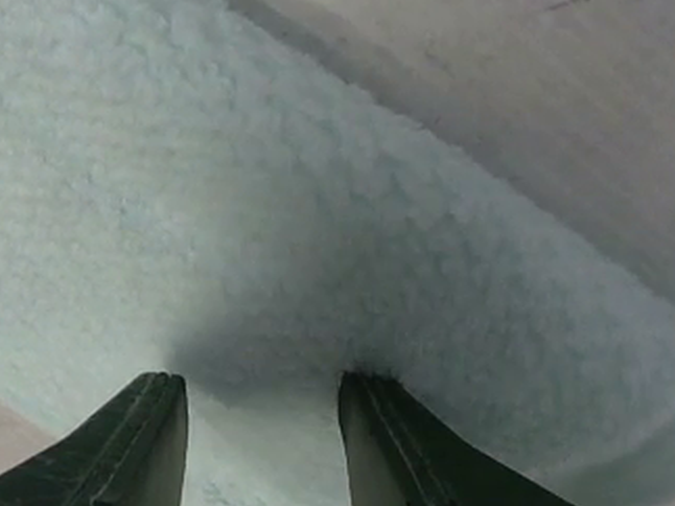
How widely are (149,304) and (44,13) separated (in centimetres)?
5.6

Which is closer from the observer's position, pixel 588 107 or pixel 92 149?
pixel 588 107

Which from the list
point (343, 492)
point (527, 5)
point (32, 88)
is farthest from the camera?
point (343, 492)

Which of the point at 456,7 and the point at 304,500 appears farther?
the point at 304,500

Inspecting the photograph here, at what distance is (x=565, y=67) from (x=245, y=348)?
7.5 cm

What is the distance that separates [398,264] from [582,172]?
0.101ft

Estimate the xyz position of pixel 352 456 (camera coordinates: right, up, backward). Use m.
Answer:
(0.002, -0.035, -0.142)

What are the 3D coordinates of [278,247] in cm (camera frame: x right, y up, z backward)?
(-1.0, 0.1, -13.3)

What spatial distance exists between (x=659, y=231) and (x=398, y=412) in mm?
44

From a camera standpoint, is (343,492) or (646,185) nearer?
(646,185)

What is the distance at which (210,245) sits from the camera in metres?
0.136

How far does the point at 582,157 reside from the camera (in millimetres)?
113

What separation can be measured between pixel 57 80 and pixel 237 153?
0.097 ft

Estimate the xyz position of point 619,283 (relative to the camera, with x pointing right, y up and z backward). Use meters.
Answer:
(0.041, -0.004, -0.123)

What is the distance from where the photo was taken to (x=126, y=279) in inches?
5.76

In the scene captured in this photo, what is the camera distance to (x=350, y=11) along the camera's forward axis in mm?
108

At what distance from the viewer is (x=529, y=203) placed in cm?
11.9

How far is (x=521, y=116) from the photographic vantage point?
111 millimetres

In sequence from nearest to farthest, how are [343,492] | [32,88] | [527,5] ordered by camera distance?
[527,5] → [32,88] → [343,492]

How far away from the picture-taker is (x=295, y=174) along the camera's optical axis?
124 millimetres

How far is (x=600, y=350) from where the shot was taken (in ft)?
0.420

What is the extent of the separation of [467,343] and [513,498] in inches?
1.94

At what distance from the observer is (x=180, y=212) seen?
13.3 centimetres
